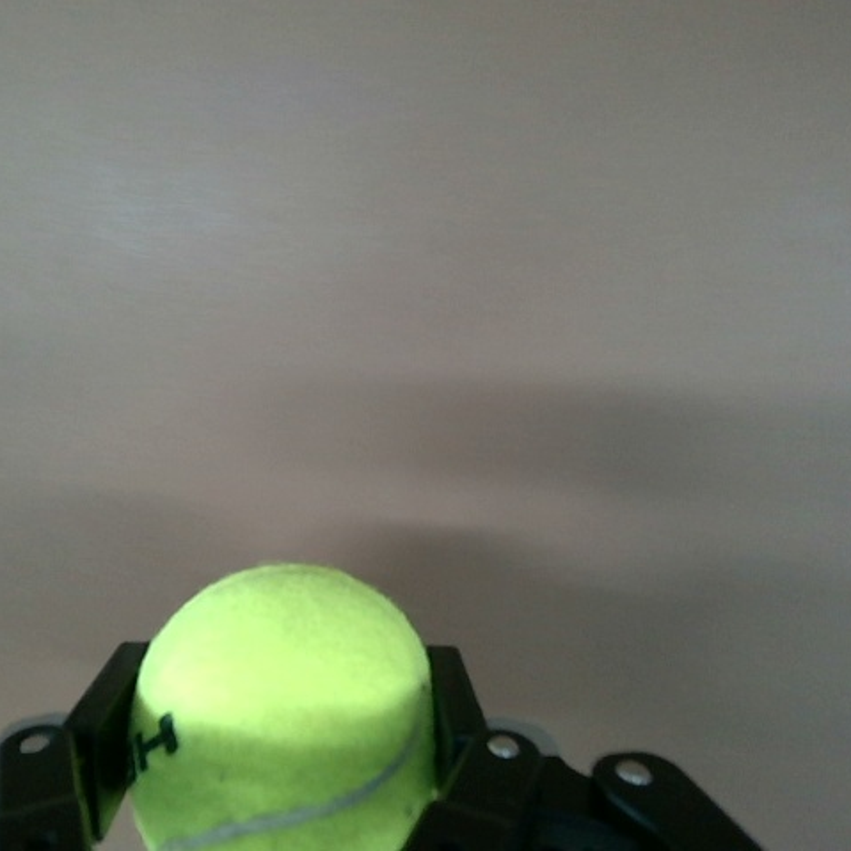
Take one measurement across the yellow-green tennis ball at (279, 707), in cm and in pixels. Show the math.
Actual size: about 5.4 cm
Edges: (134, 707), (430, 707)
Size in the image = 430 - 134 = 296 px
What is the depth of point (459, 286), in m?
0.216
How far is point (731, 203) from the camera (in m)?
0.204
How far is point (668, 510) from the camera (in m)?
0.219
